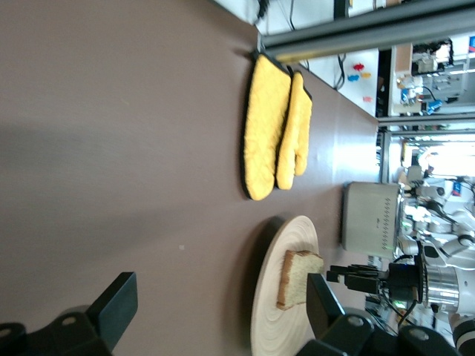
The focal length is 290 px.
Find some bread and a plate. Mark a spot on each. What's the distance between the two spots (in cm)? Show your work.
Bread: at (300, 263), depth ~ 60.0 cm
Plate: at (279, 331), depth ~ 57.4 cm
Gap in the image plane ~ 13.9 cm
Depth gap = 60.0 - 57.4 = 2.6 cm
Distance = sqrt(gap in the image plane**2 + depth gap**2) = sqrt(13.9**2 + 2.6**2) = 14.1 cm
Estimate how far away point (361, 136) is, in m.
1.23
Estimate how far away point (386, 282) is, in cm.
58.8
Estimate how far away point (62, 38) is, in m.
0.23
